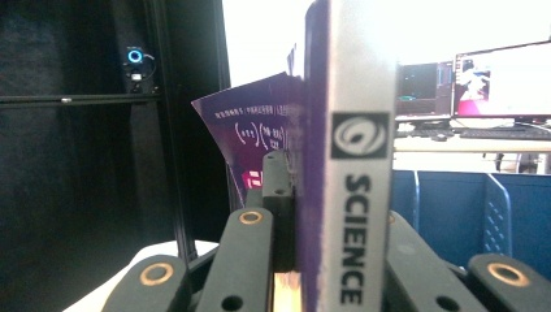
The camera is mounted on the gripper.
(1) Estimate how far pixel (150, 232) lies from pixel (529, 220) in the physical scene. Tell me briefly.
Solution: I'd say 1.67 metres.
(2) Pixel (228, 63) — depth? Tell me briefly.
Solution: Estimated at 1.89 metres.
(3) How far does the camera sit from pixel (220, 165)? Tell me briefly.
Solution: Somewhere near 1.58 metres.
